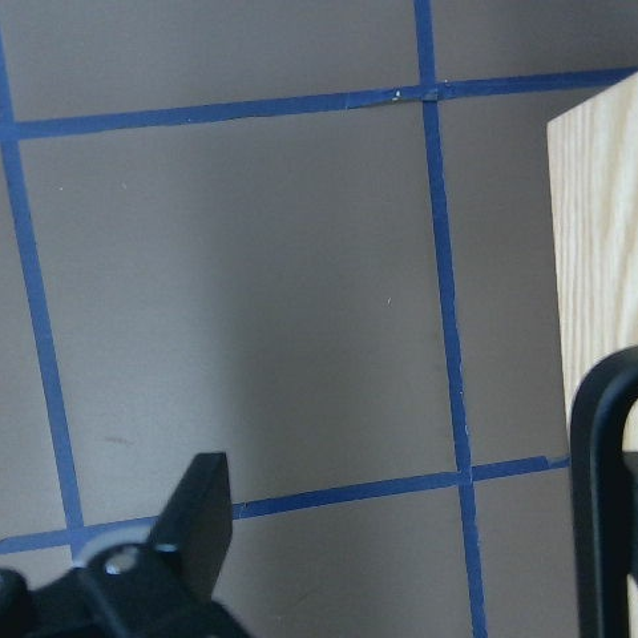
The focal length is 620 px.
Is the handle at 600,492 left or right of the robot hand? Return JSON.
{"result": "right"}
